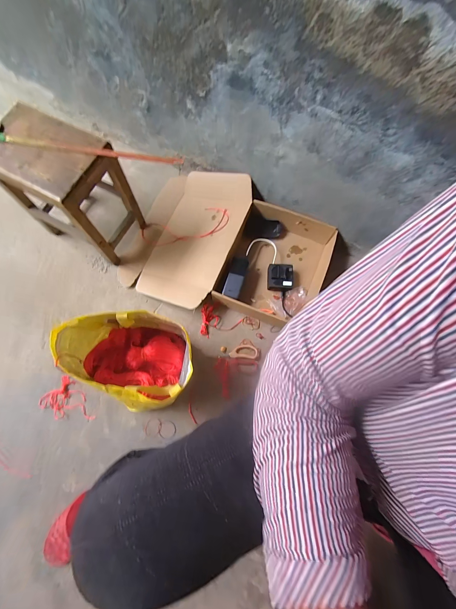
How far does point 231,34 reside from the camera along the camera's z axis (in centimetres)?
53.8

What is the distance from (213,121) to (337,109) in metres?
0.313

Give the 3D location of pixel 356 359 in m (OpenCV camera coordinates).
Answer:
(0.102, 0.047, 0.212)

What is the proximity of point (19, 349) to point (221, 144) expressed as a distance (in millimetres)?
820

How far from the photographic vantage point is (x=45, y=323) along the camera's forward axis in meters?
0.739

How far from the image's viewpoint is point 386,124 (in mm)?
531

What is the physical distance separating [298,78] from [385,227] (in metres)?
0.409

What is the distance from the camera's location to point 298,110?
0.586 metres

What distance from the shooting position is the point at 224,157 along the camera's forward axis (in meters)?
0.776

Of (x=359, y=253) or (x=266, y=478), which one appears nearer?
(x=266, y=478)

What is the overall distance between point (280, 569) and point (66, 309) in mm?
814

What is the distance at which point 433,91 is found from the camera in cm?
46.9

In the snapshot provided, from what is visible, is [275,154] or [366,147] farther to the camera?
[275,154]

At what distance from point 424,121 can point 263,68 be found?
314 mm

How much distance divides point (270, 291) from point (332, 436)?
60.0 centimetres

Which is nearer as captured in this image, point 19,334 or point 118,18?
point 118,18

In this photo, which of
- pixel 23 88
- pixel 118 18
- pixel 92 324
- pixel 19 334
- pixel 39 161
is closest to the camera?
pixel 92 324

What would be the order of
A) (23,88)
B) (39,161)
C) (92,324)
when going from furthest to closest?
(23,88) → (39,161) → (92,324)

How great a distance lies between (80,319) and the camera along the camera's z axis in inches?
19.45

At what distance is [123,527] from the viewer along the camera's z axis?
197mm

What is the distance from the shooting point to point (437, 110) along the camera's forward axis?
1.586 ft

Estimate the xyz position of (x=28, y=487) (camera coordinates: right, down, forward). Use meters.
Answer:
(-0.542, 0.499, 0.597)

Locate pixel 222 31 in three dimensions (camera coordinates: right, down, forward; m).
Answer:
(-0.016, -0.519, 0.544)
